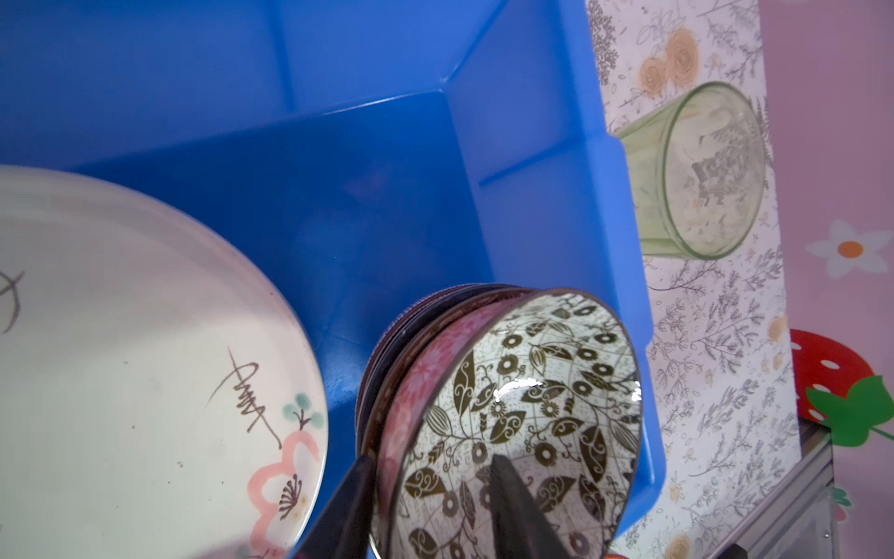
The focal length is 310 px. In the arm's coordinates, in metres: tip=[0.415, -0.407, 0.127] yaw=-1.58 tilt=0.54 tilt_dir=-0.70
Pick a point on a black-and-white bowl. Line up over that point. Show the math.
Black-and-white bowl: at (532, 411)
Going straight down, the gripper lands at: (370, 371)
Error right in the picture ~ 0.069 m
Error up in the picture ~ -0.009 m
Picture right, in the arm's axes = (cos(yaw), sin(yaw)) = (cos(-1.58), sin(-1.58)) = (-0.009, -1.000)
Picture up, in the arm's axes = (-sin(yaw), cos(yaw)) = (1.000, -0.009)
Move = error right * picture right + error up * picture up = 0.069 * (-0.009, -1.000) + (-0.009) * (1.000, -0.009) = (-0.010, -0.069) m
Goal = tip + move = (0.415, -0.407) + (-0.010, -0.069) = (0.405, -0.476) m
Distance to move = sqrt((-0.010)**2 + (-0.069)**2) = 0.070 m
Lined up before the move (within 0.02 m)? 0.070 >= 0.02, so no
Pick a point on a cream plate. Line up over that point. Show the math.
Cream plate: at (121, 362)
Going straight down, the gripper lands at: (370, 371)
Error right in the picture ~ -0.107 m
Error up in the picture ~ 0.022 m
Picture right, in the arm's axes = (cos(yaw), sin(yaw)) = (cos(-1.58), sin(-1.58)) = (-0.009, -1.000)
Picture up, in the arm's axes = (-sin(yaw), cos(yaw)) = (1.000, -0.009)
Move = error right * picture right + error up * picture up = -0.107 * (-0.009, -1.000) + 0.022 * (1.000, -0.009) = (0.023, 0.107) m
Goal = tip + move = (0.415, -0.407) + (0.023, 0.107) = (0.438, -0.300) m
Distance to move = sqrt(0.023**2 + 0.107**2) = 0.109 m
Lined up before the move (within 0.02 m)? 0.109 >= 0.02, so no
